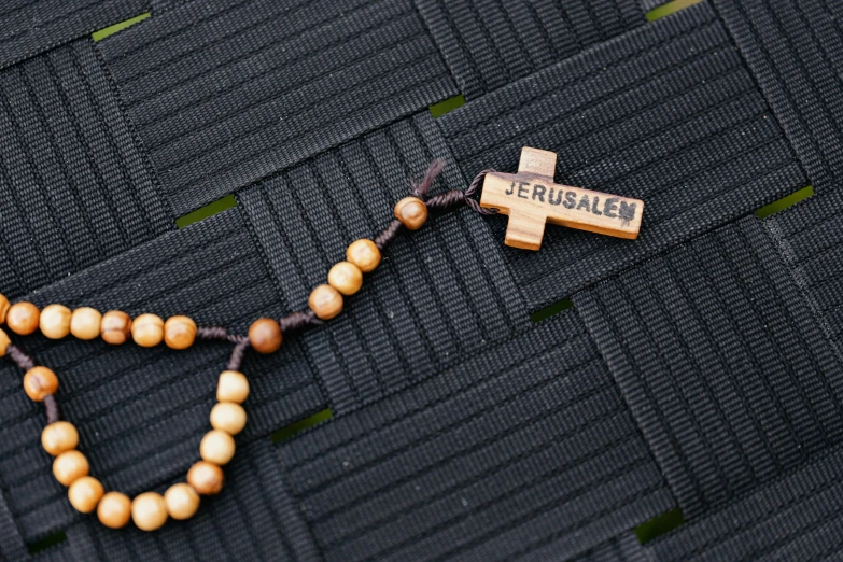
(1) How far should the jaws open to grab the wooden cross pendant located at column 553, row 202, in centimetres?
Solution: Approx. 2.4 centimetres.
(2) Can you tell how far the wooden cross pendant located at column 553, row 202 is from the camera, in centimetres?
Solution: Approx. 29.2 centimetres.
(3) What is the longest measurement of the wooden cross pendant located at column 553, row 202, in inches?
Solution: Approx. 1.5 inches.
